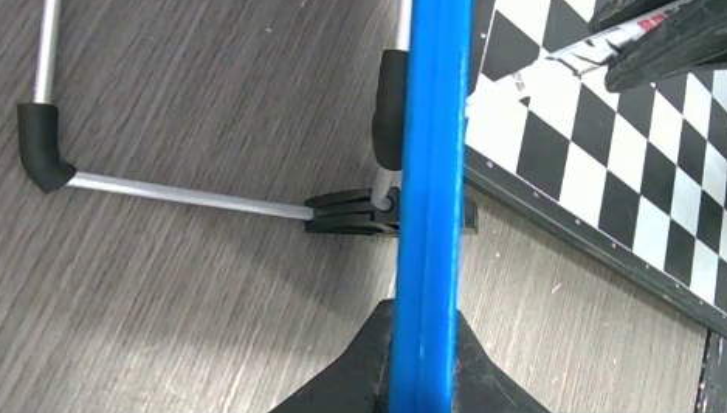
The distance from the camera to the point at column 690, row 180 is forty-two centimetres.
Comparing the point at column 427, row 168 with the point at column 605, row 154, the object at greater depth is the point at column 605, row 154.
The estimated depth of the point at column 554, row 230 from the camera is thirty-three centimetres.
Looking through the camera, the point at column 126, row 239 is about twenty-two centimetres away.
